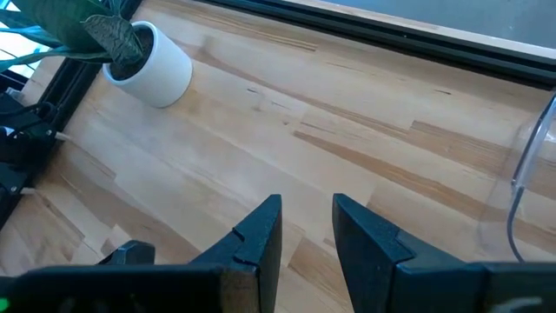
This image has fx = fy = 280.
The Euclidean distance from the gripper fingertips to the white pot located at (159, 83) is 36 centimetres.
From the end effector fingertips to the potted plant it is 30 centimetres.
